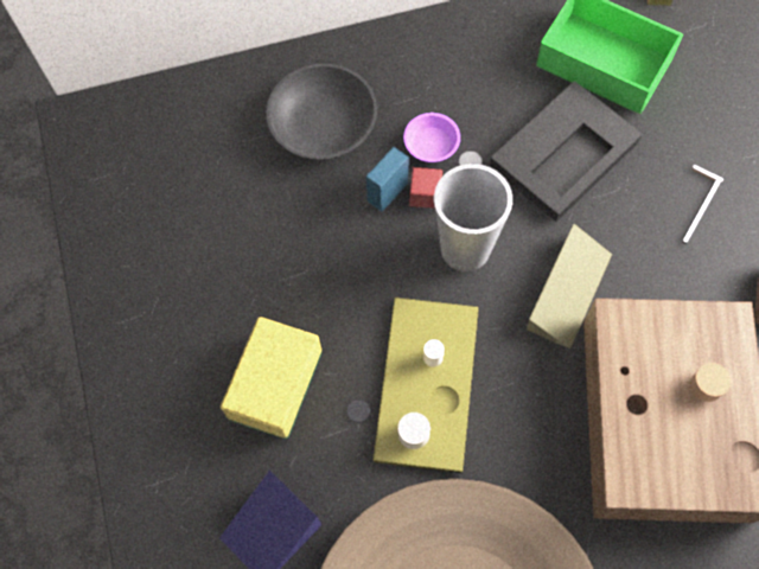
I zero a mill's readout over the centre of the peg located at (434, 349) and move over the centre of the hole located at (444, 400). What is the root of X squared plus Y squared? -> 40 mm
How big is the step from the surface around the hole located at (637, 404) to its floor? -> 20 mm
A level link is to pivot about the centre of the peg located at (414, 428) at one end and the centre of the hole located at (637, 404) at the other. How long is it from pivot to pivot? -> 183 mm
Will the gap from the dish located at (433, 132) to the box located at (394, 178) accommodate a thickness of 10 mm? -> yes
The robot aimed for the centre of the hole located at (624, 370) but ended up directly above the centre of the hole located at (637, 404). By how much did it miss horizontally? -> 30 mm
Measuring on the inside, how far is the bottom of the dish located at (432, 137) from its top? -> 13 mm
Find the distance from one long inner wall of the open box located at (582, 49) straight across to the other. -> 73 mm
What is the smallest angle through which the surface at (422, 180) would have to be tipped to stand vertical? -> 90°
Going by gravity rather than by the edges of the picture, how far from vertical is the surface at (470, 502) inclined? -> 63°
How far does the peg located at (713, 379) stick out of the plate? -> 19 mm
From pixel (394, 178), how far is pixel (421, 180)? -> 29 mm
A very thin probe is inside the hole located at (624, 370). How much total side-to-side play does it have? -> 8 mm
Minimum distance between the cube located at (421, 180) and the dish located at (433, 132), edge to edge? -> 15 mm
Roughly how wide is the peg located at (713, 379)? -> 28 mm
